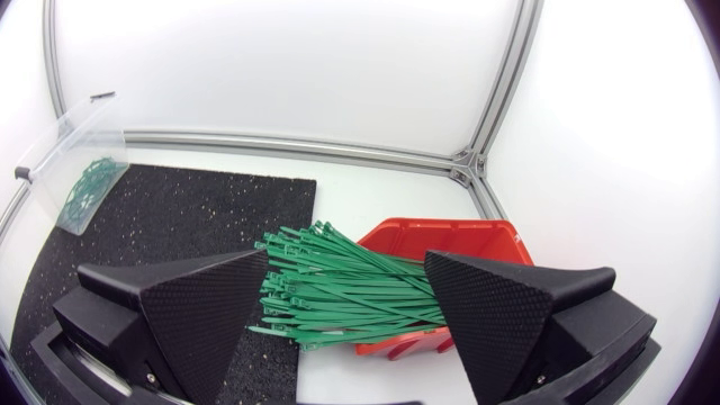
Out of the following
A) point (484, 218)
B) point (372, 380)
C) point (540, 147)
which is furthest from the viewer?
point (484, 218)

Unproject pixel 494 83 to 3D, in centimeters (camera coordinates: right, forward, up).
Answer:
(32.2, 46.7, 23.5)

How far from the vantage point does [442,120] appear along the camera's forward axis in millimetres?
547

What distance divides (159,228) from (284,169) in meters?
0.285

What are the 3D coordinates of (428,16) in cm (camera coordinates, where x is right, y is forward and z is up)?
(15.2, 39.4, 33.5)

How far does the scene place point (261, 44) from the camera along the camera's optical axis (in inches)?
17.02

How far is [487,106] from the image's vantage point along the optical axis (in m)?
0.498

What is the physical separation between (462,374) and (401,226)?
232mm

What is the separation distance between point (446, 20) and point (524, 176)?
0.341 metres

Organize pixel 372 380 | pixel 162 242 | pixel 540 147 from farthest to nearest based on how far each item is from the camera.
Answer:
pixel 540 147 > pixel 162 242 > pixel 372 380

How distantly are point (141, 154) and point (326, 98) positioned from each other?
1.652 ft

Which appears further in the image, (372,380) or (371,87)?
(371,87)

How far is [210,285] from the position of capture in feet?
0.202

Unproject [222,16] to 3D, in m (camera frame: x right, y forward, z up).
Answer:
(-0.256, 0.381, 0.350)

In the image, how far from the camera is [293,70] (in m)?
0.475

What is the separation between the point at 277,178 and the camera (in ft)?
1.586

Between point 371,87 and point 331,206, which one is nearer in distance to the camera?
point 331,206

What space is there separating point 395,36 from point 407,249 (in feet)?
1.280

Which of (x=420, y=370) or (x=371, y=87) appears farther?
(x=371, y=87)

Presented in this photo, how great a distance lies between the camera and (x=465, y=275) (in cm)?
7.3

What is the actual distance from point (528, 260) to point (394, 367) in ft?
0.728

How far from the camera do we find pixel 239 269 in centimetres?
7.8

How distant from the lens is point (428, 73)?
476 mm
